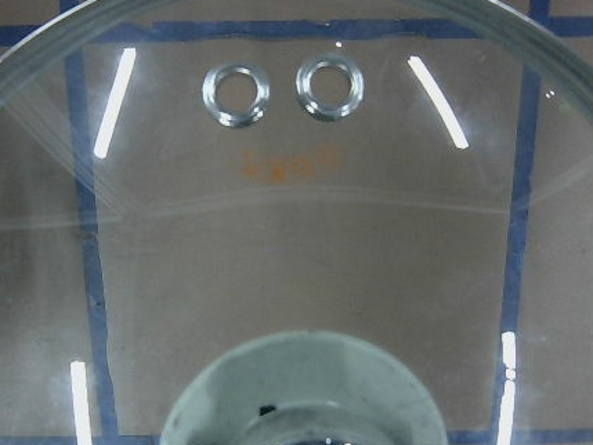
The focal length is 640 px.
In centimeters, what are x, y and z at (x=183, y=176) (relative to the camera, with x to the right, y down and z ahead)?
(-5.9, -2.4, 33.6)

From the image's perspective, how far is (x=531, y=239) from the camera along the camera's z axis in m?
0.352

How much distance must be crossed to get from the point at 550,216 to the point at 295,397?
0.243 m

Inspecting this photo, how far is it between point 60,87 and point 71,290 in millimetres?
110

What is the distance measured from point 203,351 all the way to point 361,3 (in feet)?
0.659

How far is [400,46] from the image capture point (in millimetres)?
319

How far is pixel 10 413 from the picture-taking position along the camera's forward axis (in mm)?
343

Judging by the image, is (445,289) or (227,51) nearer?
(227,51)

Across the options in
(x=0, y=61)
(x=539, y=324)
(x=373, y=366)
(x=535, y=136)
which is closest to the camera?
(x=373, y=366)

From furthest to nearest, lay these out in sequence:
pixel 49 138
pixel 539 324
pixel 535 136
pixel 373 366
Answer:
pixel 539 324
pixel 535 136
pixel 49 138
pixel 373 366

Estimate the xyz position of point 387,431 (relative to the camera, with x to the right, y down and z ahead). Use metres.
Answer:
(0.021, 0.048, 0.147)

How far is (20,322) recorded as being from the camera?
13.13 inches

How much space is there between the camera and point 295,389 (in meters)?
0.145

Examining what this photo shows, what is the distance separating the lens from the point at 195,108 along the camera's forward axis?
0.324 m

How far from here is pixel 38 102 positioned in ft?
0.978

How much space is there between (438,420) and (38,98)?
23.6 cm

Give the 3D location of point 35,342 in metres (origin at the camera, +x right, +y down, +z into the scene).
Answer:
(-0.142, 0.065, 0.341)

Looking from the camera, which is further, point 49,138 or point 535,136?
point 535,136

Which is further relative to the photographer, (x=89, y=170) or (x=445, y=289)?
(x=445, y=289)

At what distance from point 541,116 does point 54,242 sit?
25.4 centimetres

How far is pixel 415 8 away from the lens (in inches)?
6.88

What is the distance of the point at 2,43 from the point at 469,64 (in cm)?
23.4

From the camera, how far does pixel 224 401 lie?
0.479 ft
